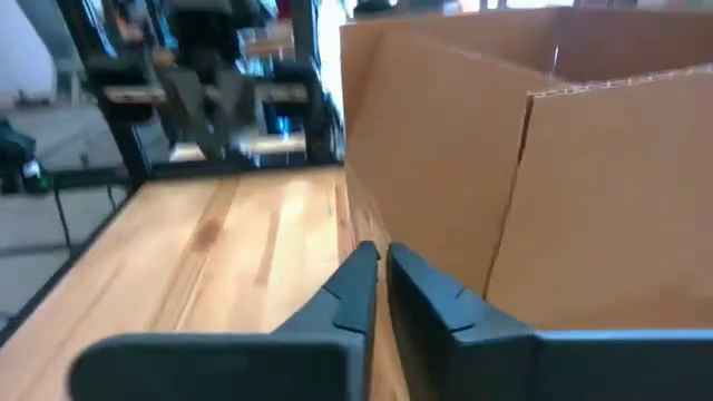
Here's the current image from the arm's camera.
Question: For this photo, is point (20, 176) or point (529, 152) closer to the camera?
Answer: point (529, 152)

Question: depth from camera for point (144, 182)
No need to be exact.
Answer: roughly 64 cm

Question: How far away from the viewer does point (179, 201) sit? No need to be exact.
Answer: roughly 59 cm

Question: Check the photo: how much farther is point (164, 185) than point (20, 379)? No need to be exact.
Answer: roughly 31 cm

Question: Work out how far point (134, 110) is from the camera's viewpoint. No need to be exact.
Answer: roughly 33 cm

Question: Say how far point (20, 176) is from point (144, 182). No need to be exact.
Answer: roughly 18 cm

